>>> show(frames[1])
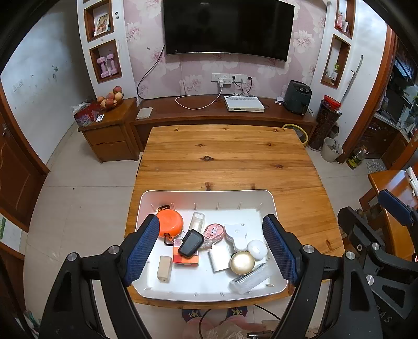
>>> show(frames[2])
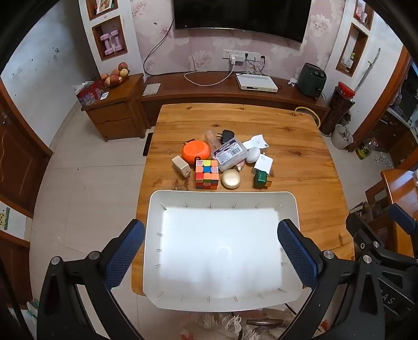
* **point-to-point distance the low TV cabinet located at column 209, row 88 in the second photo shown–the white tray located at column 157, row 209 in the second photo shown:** 42.5 inches
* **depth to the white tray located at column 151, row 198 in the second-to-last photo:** 14.8 inches
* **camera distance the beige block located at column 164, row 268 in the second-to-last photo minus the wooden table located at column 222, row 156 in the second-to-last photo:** -10.1 inches
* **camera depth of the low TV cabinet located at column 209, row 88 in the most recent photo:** 44.0 inches
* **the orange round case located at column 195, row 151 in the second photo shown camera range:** 16.5 inches
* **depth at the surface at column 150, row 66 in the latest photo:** 46.2 inches
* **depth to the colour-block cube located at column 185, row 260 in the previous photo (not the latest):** 11.6 inches
